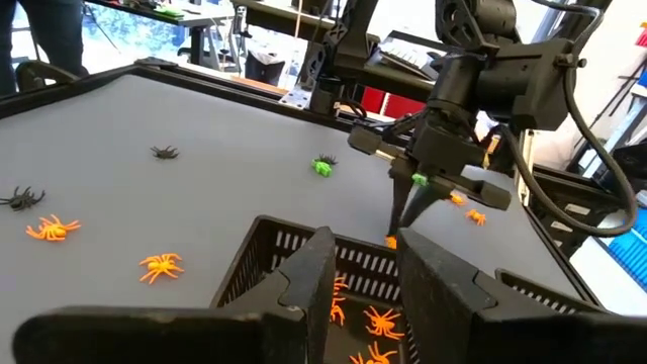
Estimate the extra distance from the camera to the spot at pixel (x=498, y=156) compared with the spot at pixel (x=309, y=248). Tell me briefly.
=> About 535 millimetres further away.
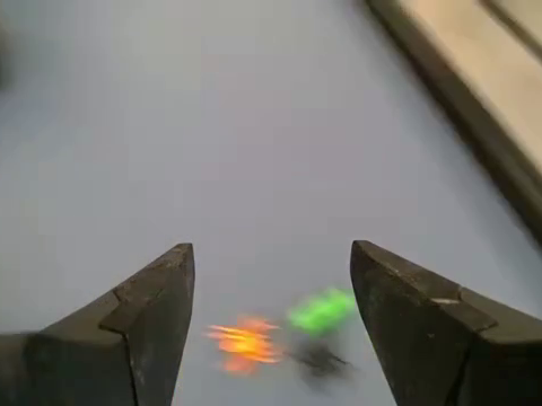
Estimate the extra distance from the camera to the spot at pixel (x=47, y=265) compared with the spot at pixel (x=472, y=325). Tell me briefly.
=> About 162 millimetres further away.
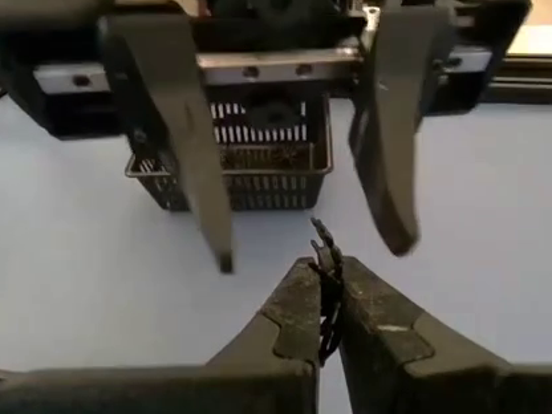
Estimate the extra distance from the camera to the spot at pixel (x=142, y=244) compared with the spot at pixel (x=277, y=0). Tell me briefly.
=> About 195 millimetres further away.
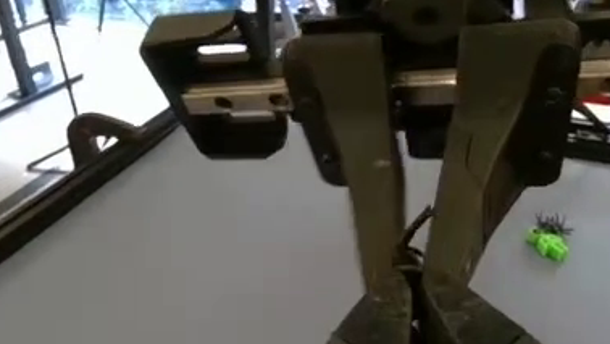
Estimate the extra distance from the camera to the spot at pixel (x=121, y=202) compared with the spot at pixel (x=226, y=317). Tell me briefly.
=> About 119 millimetres further away.
